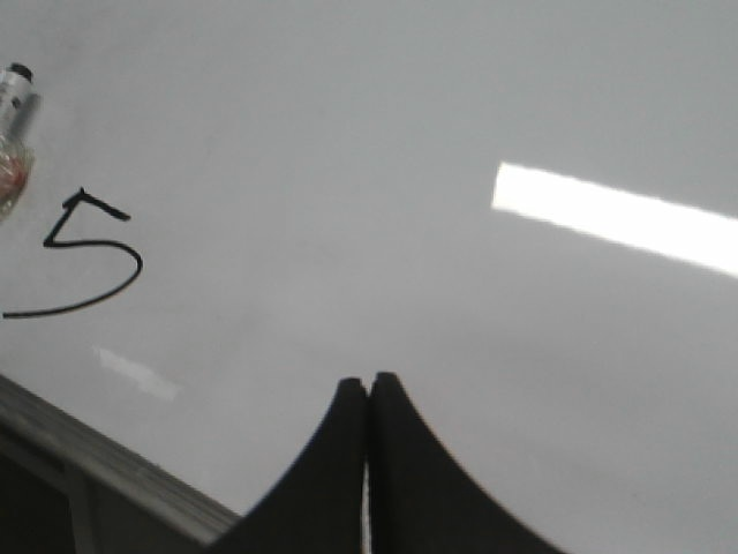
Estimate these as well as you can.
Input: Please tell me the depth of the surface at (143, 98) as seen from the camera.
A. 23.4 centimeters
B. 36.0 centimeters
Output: B. 36.0 centimeters
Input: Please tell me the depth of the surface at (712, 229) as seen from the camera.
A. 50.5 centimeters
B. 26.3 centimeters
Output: B. 26.3 centimeters
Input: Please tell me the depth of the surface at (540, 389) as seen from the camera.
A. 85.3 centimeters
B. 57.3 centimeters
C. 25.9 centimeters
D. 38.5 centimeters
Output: C. 25.9 centimeters
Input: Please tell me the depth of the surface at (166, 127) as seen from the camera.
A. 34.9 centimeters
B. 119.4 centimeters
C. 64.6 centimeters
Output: A. 34.9 centimeters
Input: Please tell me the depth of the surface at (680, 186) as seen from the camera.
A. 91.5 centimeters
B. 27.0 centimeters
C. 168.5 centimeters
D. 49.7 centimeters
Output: B. 27.0 centimeters
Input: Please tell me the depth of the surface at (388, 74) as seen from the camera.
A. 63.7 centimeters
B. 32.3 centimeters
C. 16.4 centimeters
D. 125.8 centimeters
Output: B. 32.3 centimeters
